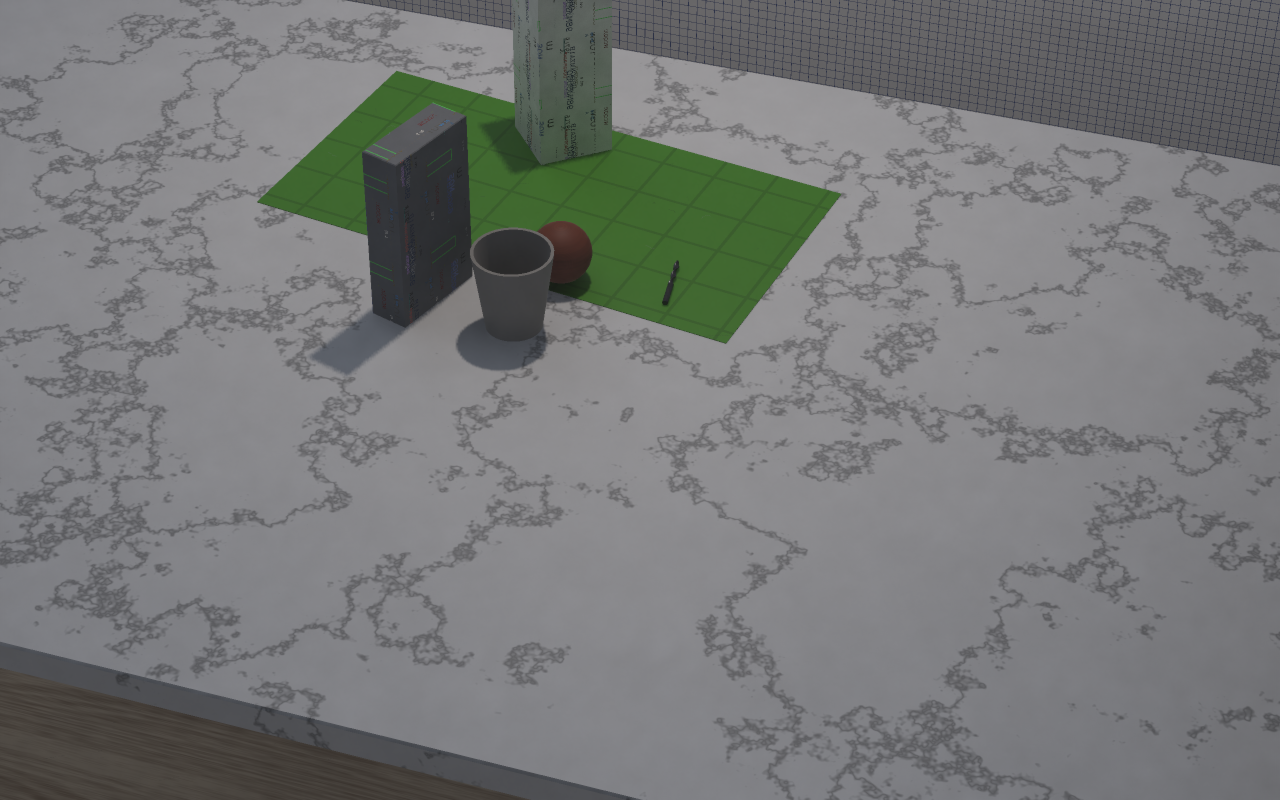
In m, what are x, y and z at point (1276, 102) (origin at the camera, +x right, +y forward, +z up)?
(0.654, 2.800, 0.306)

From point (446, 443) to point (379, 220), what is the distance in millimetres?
213

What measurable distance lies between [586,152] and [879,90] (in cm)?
44.4

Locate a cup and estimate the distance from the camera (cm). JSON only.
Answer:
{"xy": [512, 281], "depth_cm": 235.7}

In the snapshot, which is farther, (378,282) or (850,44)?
(850,44)

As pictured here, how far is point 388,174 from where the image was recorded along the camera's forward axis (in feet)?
7.638

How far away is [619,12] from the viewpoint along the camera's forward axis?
117.64 inches

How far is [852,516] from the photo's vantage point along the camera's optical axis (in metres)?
2.230

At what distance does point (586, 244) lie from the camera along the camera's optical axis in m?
2.452

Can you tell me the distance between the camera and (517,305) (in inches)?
93.65

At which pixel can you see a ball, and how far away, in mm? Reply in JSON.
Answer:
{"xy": [568, 250], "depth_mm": 2440}

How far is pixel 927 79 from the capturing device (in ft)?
9.565

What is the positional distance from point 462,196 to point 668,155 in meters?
0.293

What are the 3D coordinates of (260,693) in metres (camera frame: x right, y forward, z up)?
(-0.288, 2.067, -0.222)

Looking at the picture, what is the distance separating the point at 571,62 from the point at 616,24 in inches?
17.38

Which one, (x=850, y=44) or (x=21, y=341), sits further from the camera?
(x=850, y=44)

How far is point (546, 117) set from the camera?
259.6 centimetres

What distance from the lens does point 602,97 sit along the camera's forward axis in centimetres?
260.7

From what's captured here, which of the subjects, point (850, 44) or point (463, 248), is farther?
point (850, 44)
